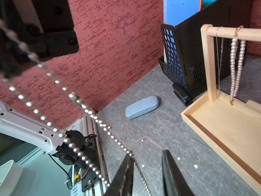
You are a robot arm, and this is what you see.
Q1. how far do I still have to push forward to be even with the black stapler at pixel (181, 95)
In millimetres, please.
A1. ~331 millimetres

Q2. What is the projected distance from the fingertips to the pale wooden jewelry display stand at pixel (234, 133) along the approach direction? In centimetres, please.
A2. ~18.0 centimetres

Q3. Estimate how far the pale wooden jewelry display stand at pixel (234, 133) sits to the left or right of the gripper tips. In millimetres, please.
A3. Right: 243 millimetres

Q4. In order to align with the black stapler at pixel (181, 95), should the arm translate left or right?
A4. Right

